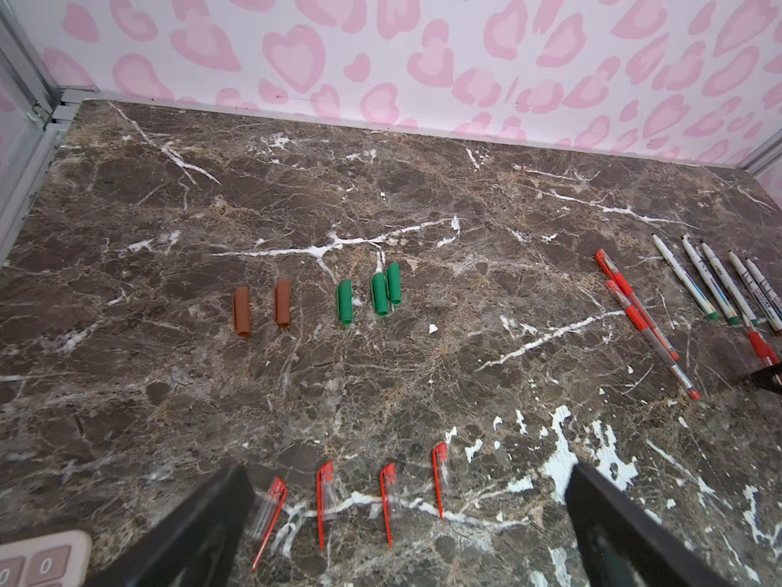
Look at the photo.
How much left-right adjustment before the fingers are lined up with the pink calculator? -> left 209 mm
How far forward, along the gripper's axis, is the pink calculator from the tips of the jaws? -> about 47 mm
